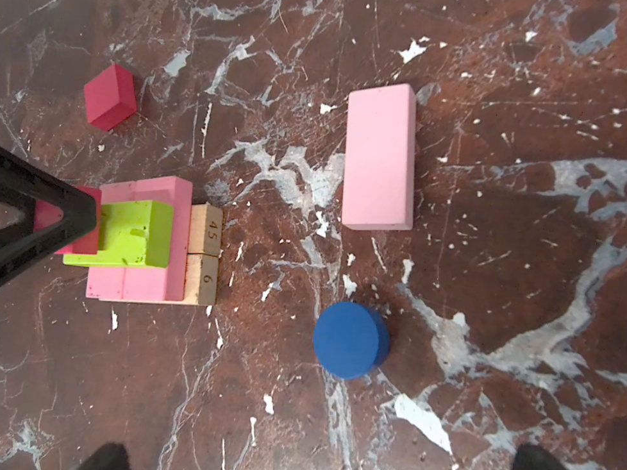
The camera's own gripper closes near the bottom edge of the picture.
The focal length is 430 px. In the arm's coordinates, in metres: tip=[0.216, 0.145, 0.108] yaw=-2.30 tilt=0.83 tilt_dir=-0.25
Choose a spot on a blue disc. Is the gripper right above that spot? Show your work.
Blue disc: at (350, 333)
Going straight down, the gripper lands at: (421, 401)
Error right in the image ≈ -0.025 m
Error up in the image ≈ 0.026 m
Image right, in the arm's axes = (cos(yaw), sin(yaw)) = (cos(-2.30), sin(-2.30)) = (-0.666, -0.746)
Image up, in the arm's axes = (-sin(yaw), cos(yaw)) = (0.746, -0.666)
Move = error right × image right + error up × image up = -0.025 × (-0.666, -0.746) + 0.026 × (0.746, -0.666) = (0.036, 0.001) m
New position = tip + move = (0.216, 0.145) + (0.036, 0.001) = (0.252, 0.146) m
Distance to move = √(0.036² + 0.001²) = 0.036 m
Lined up (within 0.02 m)? 0.036 ≥ 0.02, so no
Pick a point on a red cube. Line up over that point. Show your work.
Red cube: at (110, 90)
Going straight down, the gripper lands at: (421, 401)
Error right in the image ≈ -0.189 m
Error up in the image ≈ 0.173 m
Image right, in the arm's axes = (cos(yaw), sin(yaw)) = (cos(-2.30), sin(-2.30)) = (-0.666, -0.746)
Image up, in the arm's axes = (-sin(yaw), cos(yaw)) = (0.746, -0.666)
Move = error right × image right + error up × image up = -0.189 × (-0.666, -0.746) + 0.173 × (0.746, -0.666) = (0.255, 0.026) m
New position = tip + move = (0.216, 0.145) + (0.255, 0.026) = (0.471, 0.171) m
Distance to move = √(0.255² + 0.026²) = 0.256 m
Lined up before moving (within 0.02 m)? 0.256 ≥ 0.02, so no
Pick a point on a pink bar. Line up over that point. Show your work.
Pink bar: at (379, 161)
Going straight down, the gripper lands at: (421, 401)
Error right in the image ≈ -0.009 m
Error up in the image ≈ 0.095 m
Image right, in the arm's axes = (cos(yaw), sin(yaw)) = (cos(-2.30), sin(-2.30)) = (-0.666, -0.746)
Image up, in the arm's axes = (-sin(yaw), cos(yaw)) = (0.746, -0.666)
Move = error right × image right + error up × image up = -0.009 × (-0.666, -0.746) + 0.095 × (0.746, -0.666) = (0.077, -0.057) m
New position = tip + move = (0.216, 0.145) + (0.077, -0.057) = (0.293, 0.088) m
Distance to move = √(0.077² + (-0.057)²) = 0.096 m
Lined up before moving (within 0.02 m)? 0.096 ≥ 0.02, so no
